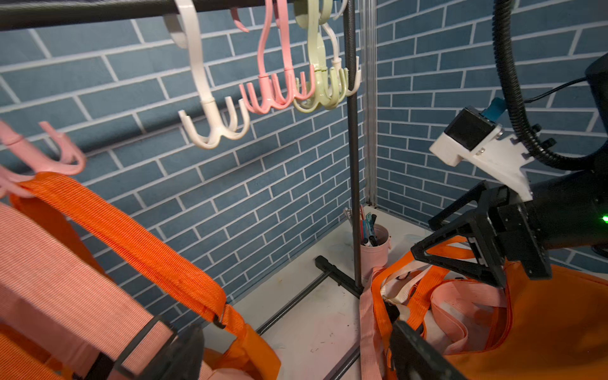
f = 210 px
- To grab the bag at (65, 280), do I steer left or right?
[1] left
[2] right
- [1] left
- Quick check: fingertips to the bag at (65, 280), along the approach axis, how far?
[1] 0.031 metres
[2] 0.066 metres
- [2] 0.066 metres
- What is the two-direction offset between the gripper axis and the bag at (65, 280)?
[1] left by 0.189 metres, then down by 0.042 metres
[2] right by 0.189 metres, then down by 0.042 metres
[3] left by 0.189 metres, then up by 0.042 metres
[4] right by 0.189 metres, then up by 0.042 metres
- [1] left by 0.189 metres, then down by 0.042 metres
